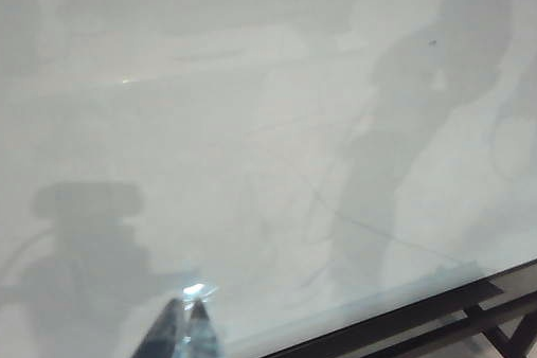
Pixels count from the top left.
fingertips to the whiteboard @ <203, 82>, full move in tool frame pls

1.9 centimeters left; 8.6 centimeters down; 31.0 centimeters forward

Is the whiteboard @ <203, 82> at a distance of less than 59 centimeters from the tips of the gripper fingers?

yes

